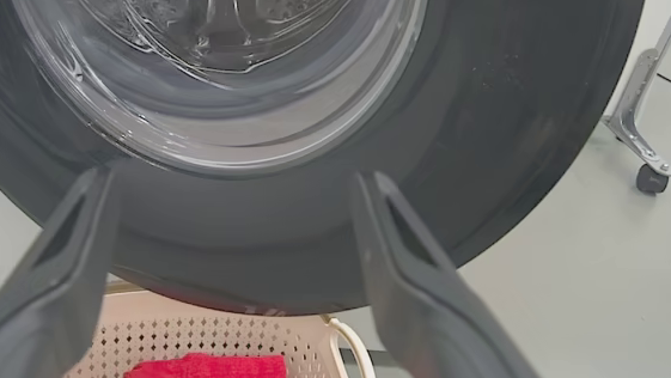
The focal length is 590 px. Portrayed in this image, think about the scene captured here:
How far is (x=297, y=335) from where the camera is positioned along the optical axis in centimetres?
52.4

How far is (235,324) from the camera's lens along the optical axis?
542 millimetres

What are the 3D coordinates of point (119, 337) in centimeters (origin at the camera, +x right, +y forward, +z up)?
(-19.1, 51.0, -13.3)

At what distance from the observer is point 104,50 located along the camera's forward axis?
44.2 cm

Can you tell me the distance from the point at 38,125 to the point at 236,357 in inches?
10.00

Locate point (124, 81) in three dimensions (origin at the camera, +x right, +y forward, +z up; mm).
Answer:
(-169, 449, 86)

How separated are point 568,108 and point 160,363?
1.232 ft

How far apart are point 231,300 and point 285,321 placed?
0.110 meters

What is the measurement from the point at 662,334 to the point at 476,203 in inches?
22.25

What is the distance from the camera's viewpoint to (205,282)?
434mm

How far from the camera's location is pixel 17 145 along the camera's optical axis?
0.428 m

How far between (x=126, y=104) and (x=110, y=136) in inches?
1.33

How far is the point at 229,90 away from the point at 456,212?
212 millimetres

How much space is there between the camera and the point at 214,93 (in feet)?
1.529

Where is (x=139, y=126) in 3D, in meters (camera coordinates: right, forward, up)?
(-0.154, 0.443, 0.049)

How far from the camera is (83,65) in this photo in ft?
1.423

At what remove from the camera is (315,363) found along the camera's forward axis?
500mm

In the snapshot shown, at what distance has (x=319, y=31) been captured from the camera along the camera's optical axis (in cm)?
44.9
